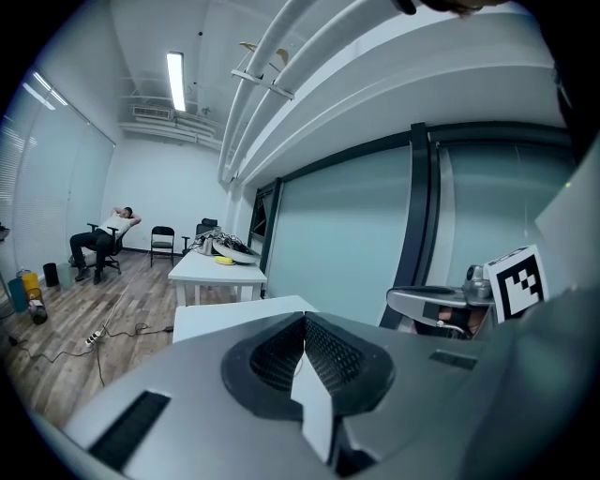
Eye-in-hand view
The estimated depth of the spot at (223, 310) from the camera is 0.511 meters.
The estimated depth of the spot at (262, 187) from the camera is 2.306 meters.
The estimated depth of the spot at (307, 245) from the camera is 1.251 meters.
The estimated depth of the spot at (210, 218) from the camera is 2.791 meters.
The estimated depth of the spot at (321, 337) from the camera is 0.084 meters.
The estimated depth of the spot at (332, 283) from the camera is 0.966 meters.
